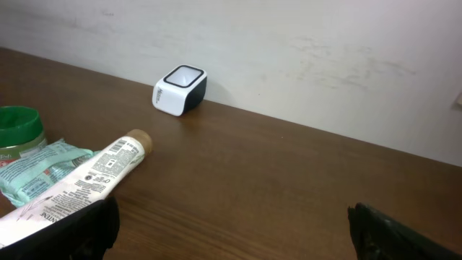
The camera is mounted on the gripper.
Question: If you start at the white tube and move toward the green-lidded jar in the picture, do you go down or up?
Answer: Up

Question: Does the claw lie to the right of the white tube here? Return a boolean.
Answer: True

Question: In the camera's frame, what displacement brings the green-lidded jar at pixel column 23, row 140 to where the green packet at pixel column 31, row 174 is? Give left/right, up/down and forward/back. Give it in metres.
Answer: Right by 0.018 m, down by 0.039 m, back by 0.010 m

Question: Moving the gripper 0.35 m ahead, are its fingertips carried past the white tube? Return a boolean.
Answer: True

